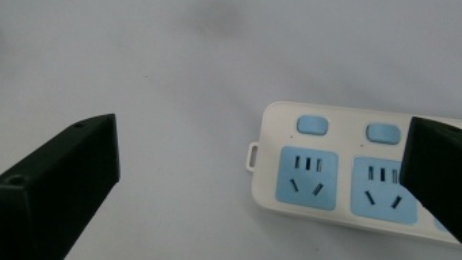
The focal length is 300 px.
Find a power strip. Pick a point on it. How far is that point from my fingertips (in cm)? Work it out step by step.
Where the fingertips would meet: at (251, 118), depth ≈ 11.2 cm
Power strip: at (325, 156), depth ≈ 17.7 cm
Ahead = object depth − fingertip depth = 17.7 − 11.2 = 6.5 cm
Right of the fingertips ≈ 5.0 cm
Down from the fingertips ≈ 2.7 cm
Distance = √(ahead² + right² + down²) = √(6.5² + 5.0² + 2.7²) = 8.6 cm
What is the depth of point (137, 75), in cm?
26.4
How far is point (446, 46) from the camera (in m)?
0.224
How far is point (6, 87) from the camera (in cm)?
28.8
